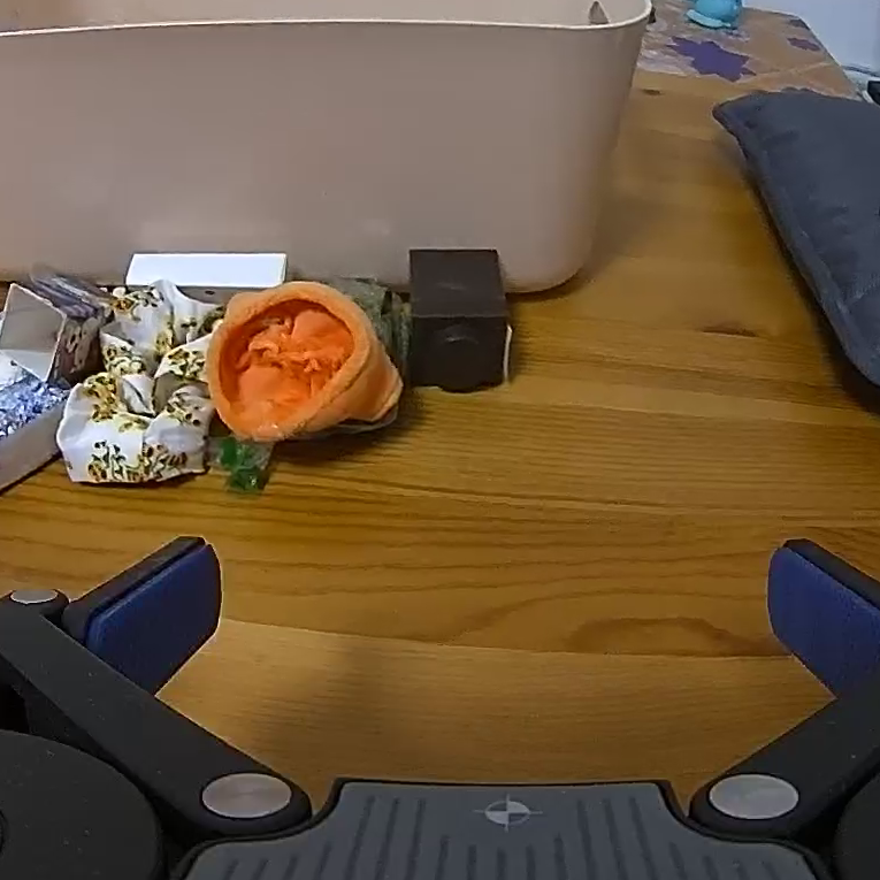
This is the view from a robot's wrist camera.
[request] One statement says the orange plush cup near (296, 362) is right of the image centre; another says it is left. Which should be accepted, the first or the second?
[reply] the second
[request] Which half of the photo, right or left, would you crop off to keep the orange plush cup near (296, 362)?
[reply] right
